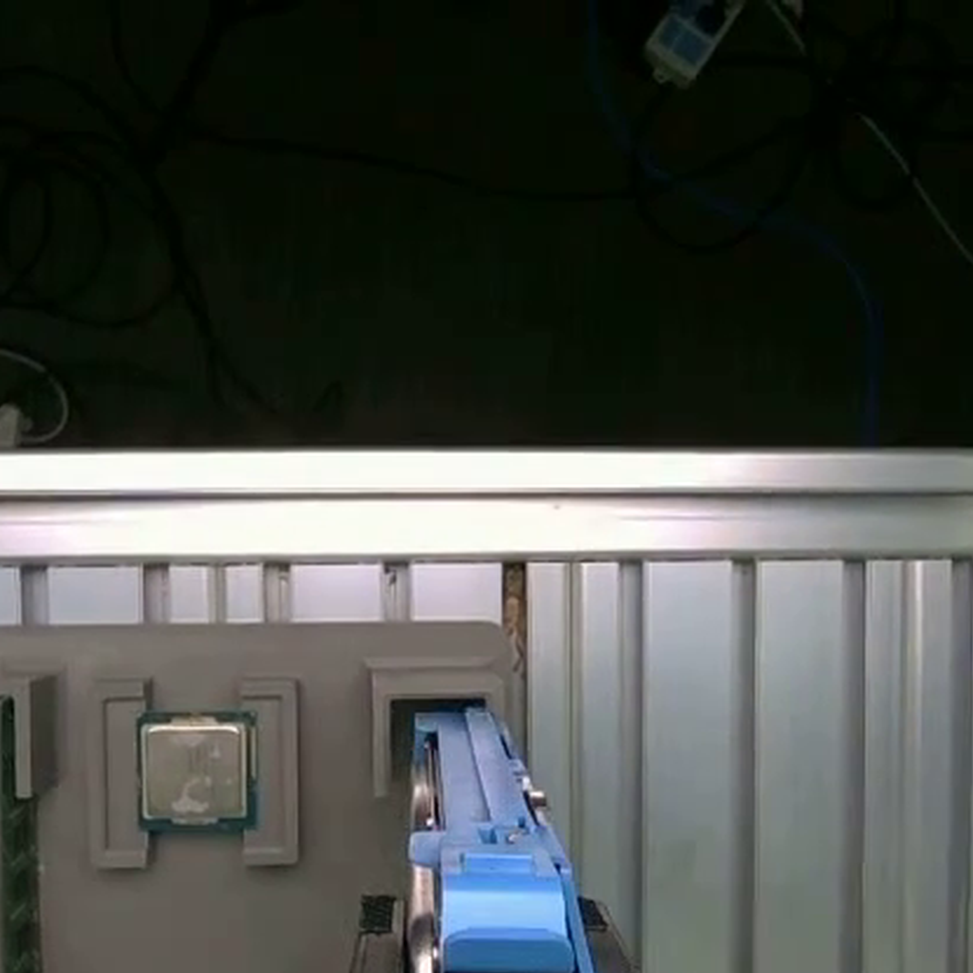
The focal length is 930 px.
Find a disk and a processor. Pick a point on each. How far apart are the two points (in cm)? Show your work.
Disk: at (472, 812), depth ≈ 16.6 cm
Processor: at (195, 770), depth ≈ 28.7 cm
Gap in the image plane ≈ 8.3 cm
Depth gap = 28.7 - 16.6 = 12.1 cm
Straight-line distance = √(gap in the image plane² + depth gap²) = √(8.3² + 12.1²) = 14.7 cm
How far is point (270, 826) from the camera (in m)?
0.292
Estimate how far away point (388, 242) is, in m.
1.118
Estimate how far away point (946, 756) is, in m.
0.326
